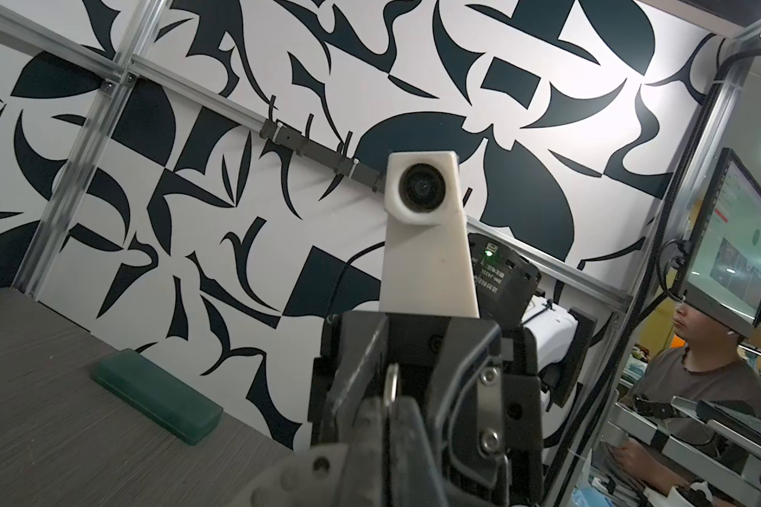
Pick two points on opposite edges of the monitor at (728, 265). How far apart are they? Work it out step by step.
Physical size ≈ 20.5 cm
Opposite edges: (712, 316), (757, 183)
Apparent size = √((757 − 712)² + (316 − 183)²) = 140 px
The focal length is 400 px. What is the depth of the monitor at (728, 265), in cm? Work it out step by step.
Distance from the camera = focal length × physical size ÷ apparent size = 400 × 20.5 ÷ 140 = 58.6 cm
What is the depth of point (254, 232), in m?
0.762
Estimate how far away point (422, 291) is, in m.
0.197
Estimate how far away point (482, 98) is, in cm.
74.8
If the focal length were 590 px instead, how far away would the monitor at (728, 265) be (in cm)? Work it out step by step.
Distance from the camera = focal length × physical size ÷ apparent size = 590 × 20.5 ÷ 140 = 86.4 cm
